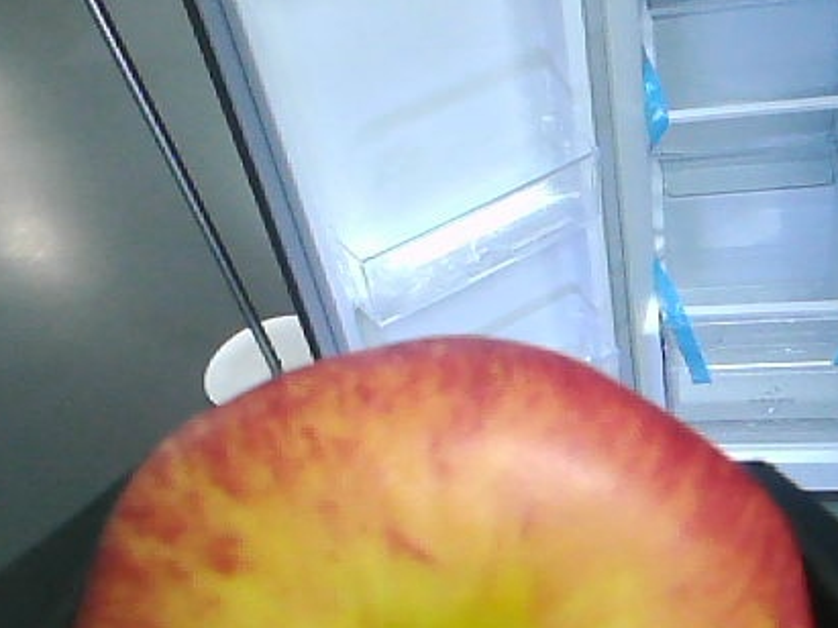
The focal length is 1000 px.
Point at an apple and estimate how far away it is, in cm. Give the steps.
Location: (435, 565)
Opposite edges: (94, 567), (800, 567)
Size in pixels = 800 - 94 = 706 px
Physical size ≈ 6.1 cm
Depth = focal length * physical size / size in pixels = 1000 * 6.1 / 706 = 8.6 cm
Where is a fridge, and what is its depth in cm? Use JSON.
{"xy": [594, 90], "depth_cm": 101.5}
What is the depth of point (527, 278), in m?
1.11
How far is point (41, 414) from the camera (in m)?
2.02
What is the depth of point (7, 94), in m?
3.28
